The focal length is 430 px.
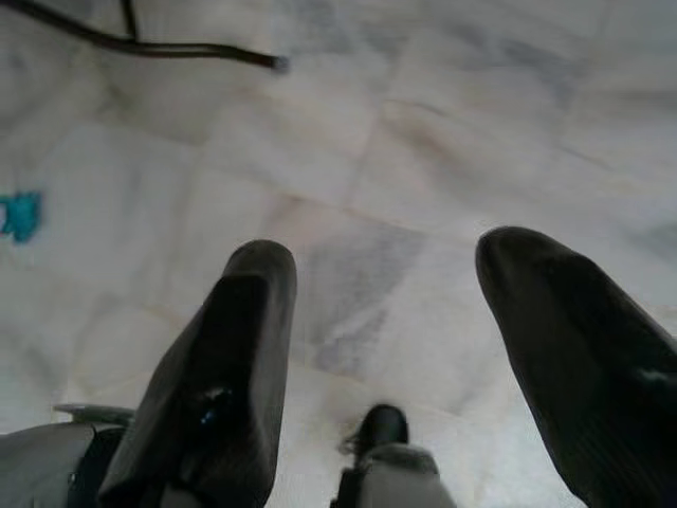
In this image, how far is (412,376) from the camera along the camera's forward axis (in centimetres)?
63.3

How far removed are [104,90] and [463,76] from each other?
68.7 centimetres

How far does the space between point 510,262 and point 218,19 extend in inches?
35.70

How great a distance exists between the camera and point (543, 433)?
77 millimetres

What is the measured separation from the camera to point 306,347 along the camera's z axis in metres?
0.663

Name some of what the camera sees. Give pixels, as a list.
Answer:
- pale marble floor tiles (349,127)

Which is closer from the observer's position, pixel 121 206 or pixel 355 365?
pixel 355 365

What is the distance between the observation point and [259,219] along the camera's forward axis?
2.391ft

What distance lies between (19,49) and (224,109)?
0.455 m

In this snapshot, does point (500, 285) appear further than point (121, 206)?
No

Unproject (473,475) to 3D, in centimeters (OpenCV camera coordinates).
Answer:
(18.7, 31.4, 59.6)

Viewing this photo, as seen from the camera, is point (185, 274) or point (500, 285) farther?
point (185, 274)

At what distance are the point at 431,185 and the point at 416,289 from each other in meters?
0.170

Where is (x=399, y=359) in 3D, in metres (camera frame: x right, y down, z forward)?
(0.090, 0.162, 0.641)

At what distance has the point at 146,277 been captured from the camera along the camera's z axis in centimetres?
75.2

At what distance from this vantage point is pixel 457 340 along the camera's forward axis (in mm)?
635

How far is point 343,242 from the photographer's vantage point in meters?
0.686

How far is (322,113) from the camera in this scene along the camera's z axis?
76.1cm
